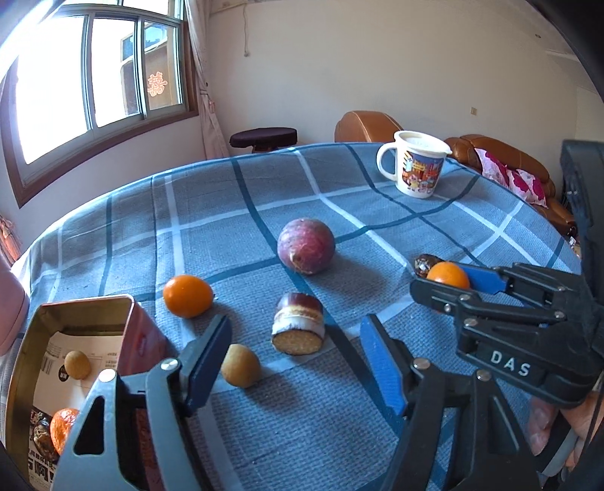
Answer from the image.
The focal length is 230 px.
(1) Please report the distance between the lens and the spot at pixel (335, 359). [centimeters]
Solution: 14.8 cm
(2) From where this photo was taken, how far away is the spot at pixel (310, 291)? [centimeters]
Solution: 19.9 cm
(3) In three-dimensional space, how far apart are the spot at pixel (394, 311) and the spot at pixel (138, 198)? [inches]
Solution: 13.9 in
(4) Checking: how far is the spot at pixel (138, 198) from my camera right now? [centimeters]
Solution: 27.4 cm
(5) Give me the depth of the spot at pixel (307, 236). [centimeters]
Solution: 19.0 cm
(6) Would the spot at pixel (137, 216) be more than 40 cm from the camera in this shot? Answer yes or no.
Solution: no
